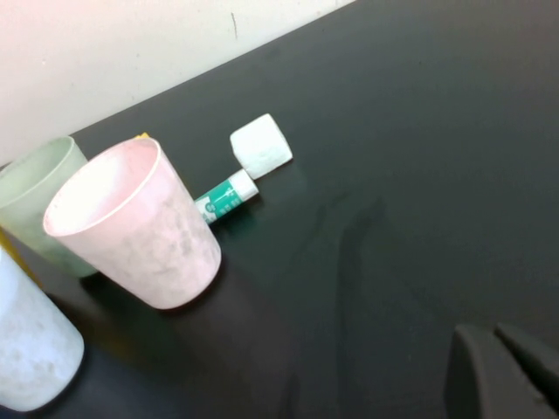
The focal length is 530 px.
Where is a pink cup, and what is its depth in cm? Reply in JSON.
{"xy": [140, 228], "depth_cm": 24.8}
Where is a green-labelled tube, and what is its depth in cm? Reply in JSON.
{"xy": [224, 197], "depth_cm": 32.5}
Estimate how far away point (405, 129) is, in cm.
30.6
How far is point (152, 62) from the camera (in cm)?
57.9
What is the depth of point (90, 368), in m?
0.291
